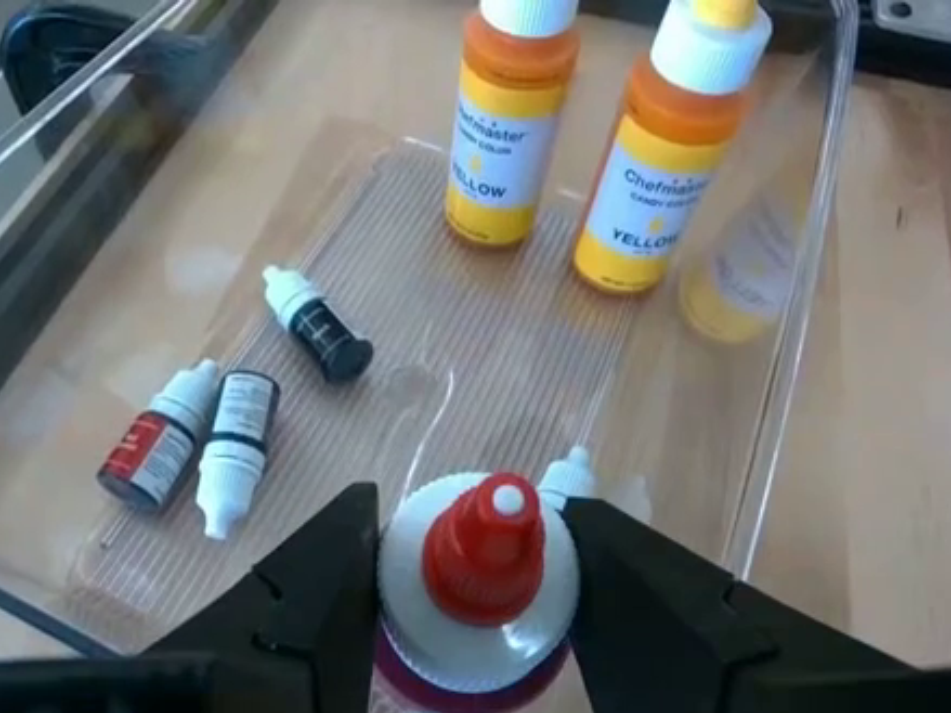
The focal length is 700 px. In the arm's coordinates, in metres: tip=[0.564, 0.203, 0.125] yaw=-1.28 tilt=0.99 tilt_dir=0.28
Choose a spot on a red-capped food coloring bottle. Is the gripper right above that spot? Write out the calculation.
Red-capped food coloring bottle: pixel (460, 586)
Spot straight below the gripper: (478, 522)
Gap right in the image ≈ -0.005 m
Gap up in the image ≈ -0.017 m
Image right, in the arm's axes = (cos(yaw), sin(yaw)) = (cos(-1.28), sin(-1.28)) = (0.287, -0.958)
Image up, in the arm's axes = (-sin(yaw), cos(yaw)) = (0.958, 0.287)
Move = gap right * image right + gap up * image up = -0.005 * (0.287, -0.958) + (-0.017) * (0.958, 0.287) = (-0.018, 0.000) m
Target = tip + move = (0.564, 0.203) + (-0.018, 0.000) = (0.546, 0.203) m
Distance to move = sqrt((-0.018)^2 + 0.000^2) = 0.018 m
Lined up (within 0.02 m)? 0.018 < 0.02, so yes
